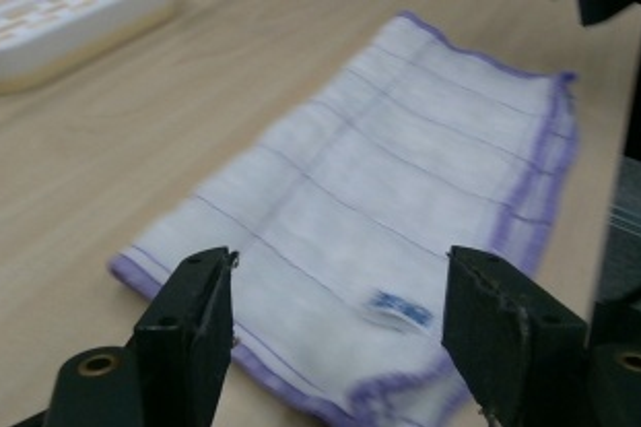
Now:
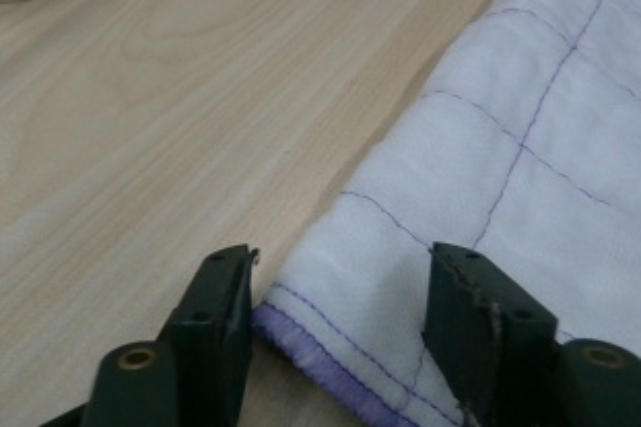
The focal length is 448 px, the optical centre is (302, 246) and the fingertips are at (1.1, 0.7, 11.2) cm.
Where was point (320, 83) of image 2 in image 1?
[193, 146]
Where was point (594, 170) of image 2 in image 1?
[350, 191]
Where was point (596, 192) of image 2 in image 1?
[348, 203]
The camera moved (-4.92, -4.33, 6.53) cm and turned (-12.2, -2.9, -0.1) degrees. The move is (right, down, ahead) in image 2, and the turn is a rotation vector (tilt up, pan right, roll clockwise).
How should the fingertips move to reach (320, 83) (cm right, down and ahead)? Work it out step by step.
In image 1: (193, 146)
Lens distortion: small
Corrected for the turn = (193, 146) rotated by (12.2, 2.9, 0.1) degrees = (210, 41)
Parallax in x = 210 - 320 = -110 px
Pixels from centre = 210 - 302 = -92 px
Depth = (focal length * move right - pixels from centre * move ahead) / parallax = (448 * (-4.92) - (-92) * 6.53) / (-110) = (-2204.16 - (-600.76)) / (-110) = -1603.4 / (-110) = 14.6 cm
Right of the camera = (x - centre x) * depth / focal length = (320 - 302) * 14.6 / 448 = 0.6 cm
Down from the camera = (y - centre y) * depth / focal length = (83 - 246) * 14.6 / 448 = -5.3 cm
Offset = (right, down, depth) - fingertips = (0.6, -5.3, 14.6) - (1.1, 0.7, 11.2) = (-0.5, -6.0, 3.4) cm
Between the fingers? no
